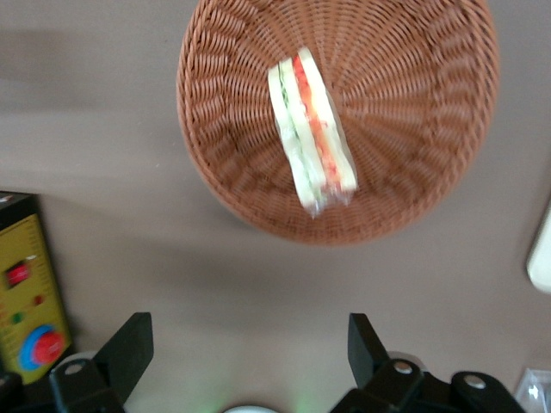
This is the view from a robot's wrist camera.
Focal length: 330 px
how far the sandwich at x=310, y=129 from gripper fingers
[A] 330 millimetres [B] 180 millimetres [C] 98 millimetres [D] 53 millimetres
[B] 180 millimetres
